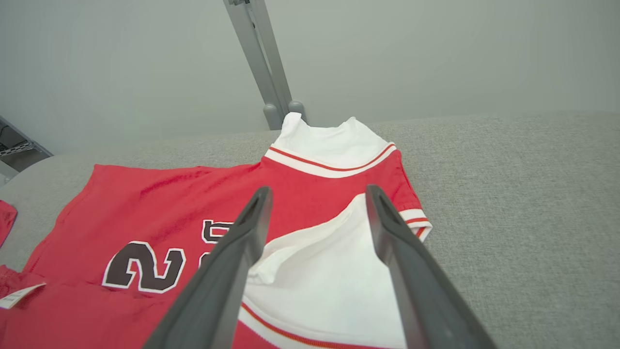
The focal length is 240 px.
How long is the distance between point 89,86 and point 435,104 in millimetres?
921

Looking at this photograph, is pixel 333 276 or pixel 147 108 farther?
pixel 147 108

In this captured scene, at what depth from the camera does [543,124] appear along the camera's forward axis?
27.0cm

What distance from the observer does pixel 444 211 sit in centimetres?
21.1

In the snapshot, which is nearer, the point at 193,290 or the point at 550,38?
the point at 193,290

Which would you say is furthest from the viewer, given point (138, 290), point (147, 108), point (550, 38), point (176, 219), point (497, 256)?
point (147, 108)

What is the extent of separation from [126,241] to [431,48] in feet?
1.94

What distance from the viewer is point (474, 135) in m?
0.27

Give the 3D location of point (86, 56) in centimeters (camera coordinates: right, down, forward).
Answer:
(-55.8, -29.1, 57.4)

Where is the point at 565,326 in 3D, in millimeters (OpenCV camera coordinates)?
(168, 100, 145)

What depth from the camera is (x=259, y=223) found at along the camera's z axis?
0.09 metres

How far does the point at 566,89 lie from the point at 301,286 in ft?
2.32

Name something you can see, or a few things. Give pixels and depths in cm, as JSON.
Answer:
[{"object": "metal post", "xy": [264, 63], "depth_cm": 54.3}]

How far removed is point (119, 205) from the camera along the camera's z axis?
27.7 cm

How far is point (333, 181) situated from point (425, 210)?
0.295 feet

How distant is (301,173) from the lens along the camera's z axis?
261mm

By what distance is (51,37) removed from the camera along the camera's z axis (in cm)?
53.9

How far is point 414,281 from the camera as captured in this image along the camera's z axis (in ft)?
0.22
